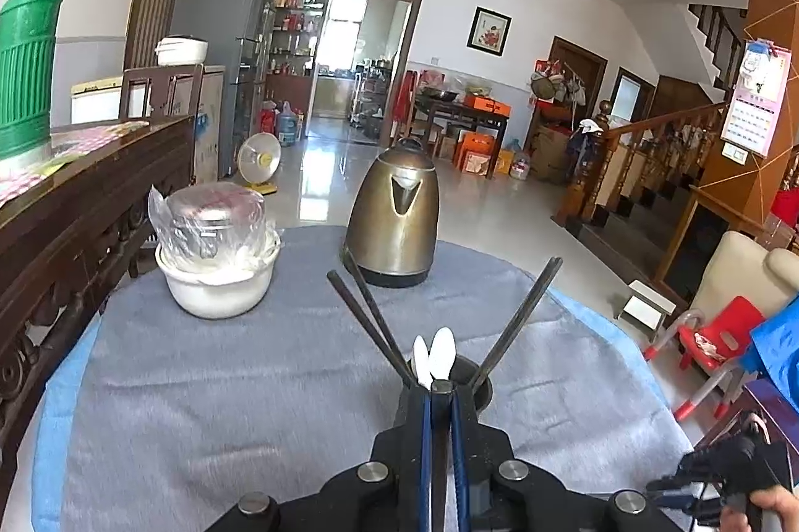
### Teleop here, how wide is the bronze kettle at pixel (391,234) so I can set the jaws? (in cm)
13.5cm

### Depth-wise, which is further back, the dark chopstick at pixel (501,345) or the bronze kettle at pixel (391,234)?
The bronze kettle

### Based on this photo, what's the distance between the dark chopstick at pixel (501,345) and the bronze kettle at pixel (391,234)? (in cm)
30.3cm

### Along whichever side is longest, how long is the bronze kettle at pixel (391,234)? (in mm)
241mm

